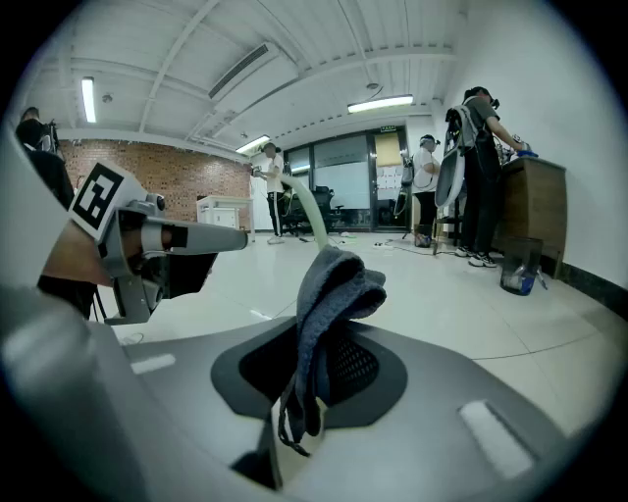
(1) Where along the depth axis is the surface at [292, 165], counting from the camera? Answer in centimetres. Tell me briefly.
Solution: The depth of the surface at [292, 165] is 418.4 cm.
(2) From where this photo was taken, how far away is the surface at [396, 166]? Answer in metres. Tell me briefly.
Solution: The surface at [396, 166] has a depth from the camera of 2.904 m.
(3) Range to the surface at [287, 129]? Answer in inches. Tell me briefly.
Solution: In camera coordinates, the surface at [287, 129] has a depth of 134.3 in.
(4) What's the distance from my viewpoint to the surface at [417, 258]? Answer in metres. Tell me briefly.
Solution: Along the camera's viewing axis, the surface at [417, 258] is 1.073 m out.
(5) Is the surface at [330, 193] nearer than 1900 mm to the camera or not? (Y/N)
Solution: N
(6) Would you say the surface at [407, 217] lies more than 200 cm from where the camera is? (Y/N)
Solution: Y
